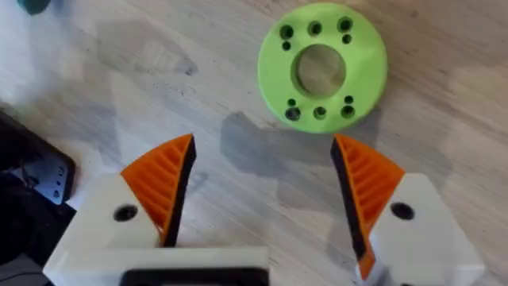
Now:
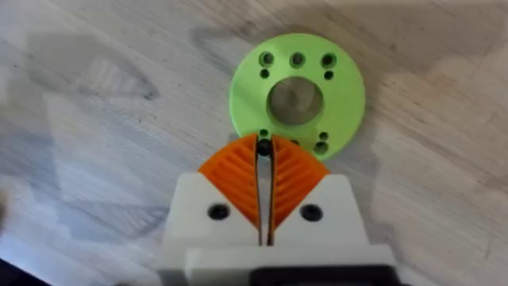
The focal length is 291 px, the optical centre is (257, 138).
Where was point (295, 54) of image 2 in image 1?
[313, 23]
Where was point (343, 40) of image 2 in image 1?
[363, 10]
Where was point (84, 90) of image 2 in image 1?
[138, 68]
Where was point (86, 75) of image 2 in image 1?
[140, 54]
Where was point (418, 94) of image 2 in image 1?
[443, 61]
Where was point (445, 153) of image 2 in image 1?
[475, 124]
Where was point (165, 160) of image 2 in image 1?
[202, 129]
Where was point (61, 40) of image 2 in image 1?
[121, 25]
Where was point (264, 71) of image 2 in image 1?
[285, 43]
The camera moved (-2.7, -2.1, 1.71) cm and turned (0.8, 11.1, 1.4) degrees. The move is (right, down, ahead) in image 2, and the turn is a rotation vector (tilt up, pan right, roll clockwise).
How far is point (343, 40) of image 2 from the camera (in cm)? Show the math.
Same point in image 1: (363, 10)
Lens distortion: small
With the camera's turn undone = (363, 10) rotated by (-0.8, -11.1, -1.4) degrees = (299, 19)
Shift in x = 299 - 343 = -44 px
Pixels from centre = 299 - 257 = 42 px
Depth = (focal length * move right - pixels from centre * move ahead) / shift = (291 * (-2.7) - 42 * 1.71) / (-44) = (-785.7 - 71.82) / (-44) = -857.52 / (-44) = 19.5 cm
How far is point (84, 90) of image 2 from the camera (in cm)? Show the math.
Same point in image 1: (138, 68)
Lens distortion: small
With the camera's turn undone = (138, 68) rotated by (-0.8, -11.1, -1.4) degrees = (64, 69)
Shift in y = 69 - 90 = -21 px
Pixels from centre = 69 - 138 = -69 px
Depth = (focal length * move down - pixels from centre * move ahead) / shift = (291 * (-2.1) - (-69) * 1.71) / (-21) = (-611.1 - (-117.99)) / (-21) = -493.11 / (-21) = 23.5 cm
